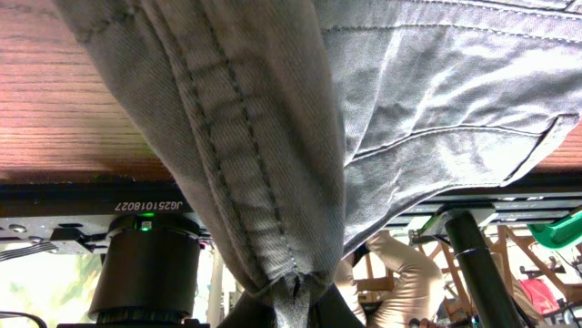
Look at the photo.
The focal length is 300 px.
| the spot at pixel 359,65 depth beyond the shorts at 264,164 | 6.0 cm |
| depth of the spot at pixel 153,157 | 19.7 cm |
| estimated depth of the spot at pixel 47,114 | 16.2 cm |
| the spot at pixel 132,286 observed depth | 19.8 cm |
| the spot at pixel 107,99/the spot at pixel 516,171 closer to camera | the spot at pixel 107,99 |
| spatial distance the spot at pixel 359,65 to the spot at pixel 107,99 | 13.3 cm |
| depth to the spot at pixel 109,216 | 20.3 cm |
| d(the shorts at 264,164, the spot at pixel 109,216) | 17.2 cm |
